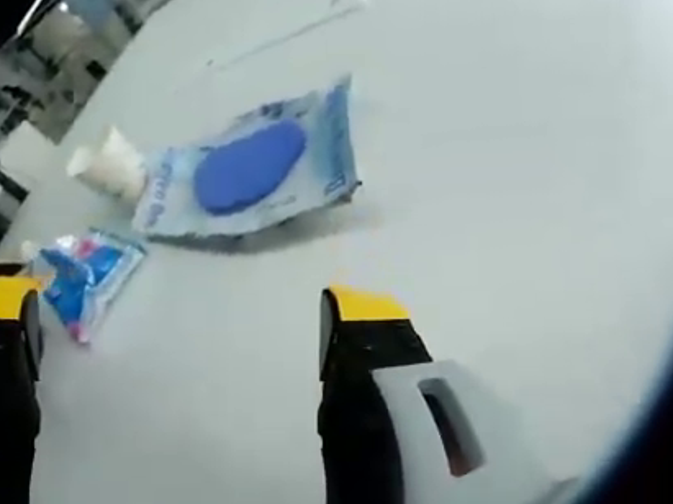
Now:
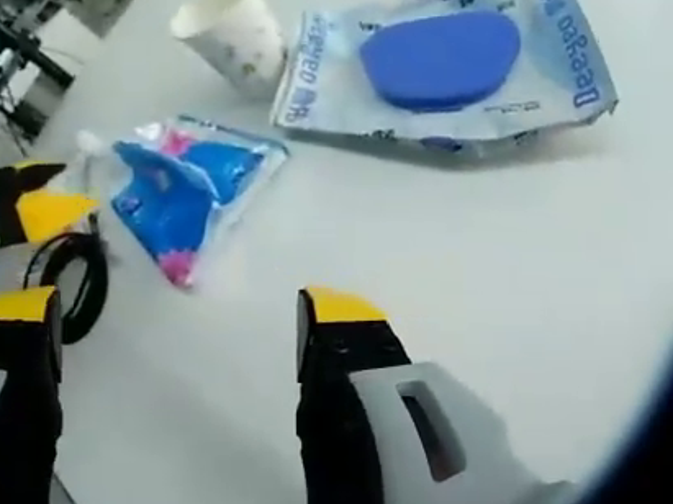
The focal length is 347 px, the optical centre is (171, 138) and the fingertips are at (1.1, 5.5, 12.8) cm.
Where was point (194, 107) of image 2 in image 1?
[100, 220]
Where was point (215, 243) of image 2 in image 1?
[98, 315]
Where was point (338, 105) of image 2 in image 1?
[177, 214]
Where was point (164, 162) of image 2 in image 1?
[72, 263]
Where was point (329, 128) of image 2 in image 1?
[166, 232]
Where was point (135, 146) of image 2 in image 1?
[55, 252]
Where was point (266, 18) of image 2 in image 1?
[131, 156]
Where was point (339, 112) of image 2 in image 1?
[177, 219]
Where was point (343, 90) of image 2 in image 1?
[182, 202]
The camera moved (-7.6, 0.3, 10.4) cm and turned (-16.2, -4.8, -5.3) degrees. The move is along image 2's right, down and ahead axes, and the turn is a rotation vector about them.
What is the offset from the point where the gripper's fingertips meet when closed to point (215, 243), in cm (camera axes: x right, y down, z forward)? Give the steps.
Same point in image 1: (98, 315)
Lens distortion: too large to triangulate
Estimated depth ≈ 20.6 cm
Right of the camera ≈ 2.7 cm
Down from the camera ≈ 6.5 cm
Offset = (right, down, depth) - fingertips = (2.7, 6.5, 20.6) - (1.1, 5.5, 12.8) = (1.6, 1.0, 7.8) cm
Between the fingers? no
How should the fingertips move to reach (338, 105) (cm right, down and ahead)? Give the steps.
Same point in image 1: (177, 214)
Lens distortion: too large to triangulate
Estimated depth ≈ 19.6 cm
Right of the camera ≈ 10.3 cm
Down from the camera ≈ -2.0 cm
Offset = (right, down, depth) - fingertips = (10.3, -2.0, 19.6) - (1.1, 5.5, 12.8) = (9.2, -7.5, 6.8) cm
Between the fingers? no
